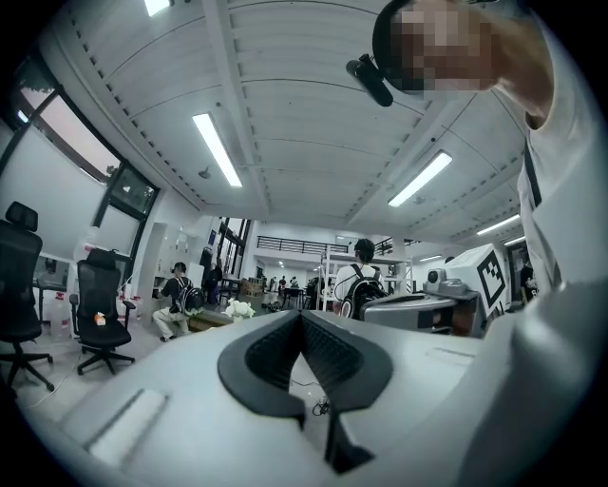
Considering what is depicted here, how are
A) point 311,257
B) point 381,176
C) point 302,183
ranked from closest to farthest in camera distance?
point 381,176 → point 302,183 → point 311,257

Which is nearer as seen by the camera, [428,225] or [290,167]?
[290,167]

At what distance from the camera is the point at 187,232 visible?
2543 millimetres

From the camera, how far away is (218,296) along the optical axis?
3.709 meters

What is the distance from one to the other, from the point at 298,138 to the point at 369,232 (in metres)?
2.859

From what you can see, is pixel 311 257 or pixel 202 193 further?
pixel 311 257

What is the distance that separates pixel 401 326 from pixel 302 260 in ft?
15.962

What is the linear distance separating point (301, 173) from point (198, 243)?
112.83 inches

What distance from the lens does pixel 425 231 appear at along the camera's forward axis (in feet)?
11.582

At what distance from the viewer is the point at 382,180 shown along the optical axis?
6.391ft

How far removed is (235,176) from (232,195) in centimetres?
140.0

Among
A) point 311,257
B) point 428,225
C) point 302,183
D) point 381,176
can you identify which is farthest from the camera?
point 311,257

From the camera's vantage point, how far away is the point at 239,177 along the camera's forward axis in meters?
1.901

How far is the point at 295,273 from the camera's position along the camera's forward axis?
16.645 ft

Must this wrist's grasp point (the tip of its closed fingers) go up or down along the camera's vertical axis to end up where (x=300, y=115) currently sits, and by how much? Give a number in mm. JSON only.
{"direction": "up", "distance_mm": 1443}

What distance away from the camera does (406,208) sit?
275.8 centimetres

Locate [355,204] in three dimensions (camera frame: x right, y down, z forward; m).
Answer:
(1.198, -0.787, 2.905)

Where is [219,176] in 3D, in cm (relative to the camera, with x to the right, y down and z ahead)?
(-153.1, -122.9, 239.9)

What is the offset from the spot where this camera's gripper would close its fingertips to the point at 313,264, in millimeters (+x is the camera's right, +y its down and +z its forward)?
(464, 831, 5018)

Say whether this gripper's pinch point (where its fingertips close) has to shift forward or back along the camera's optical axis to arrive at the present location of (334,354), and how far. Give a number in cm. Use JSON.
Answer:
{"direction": "back", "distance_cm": 4.5}

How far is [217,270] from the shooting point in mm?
3696

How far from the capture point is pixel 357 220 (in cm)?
355.6

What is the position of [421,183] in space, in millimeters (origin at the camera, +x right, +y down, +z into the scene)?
(1620, -769, 1497)

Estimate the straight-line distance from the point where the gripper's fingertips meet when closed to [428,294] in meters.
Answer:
0.185

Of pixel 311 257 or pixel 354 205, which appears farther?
pixel 311 257

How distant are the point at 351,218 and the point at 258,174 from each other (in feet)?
7.235

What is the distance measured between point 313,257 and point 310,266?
0.399 metres
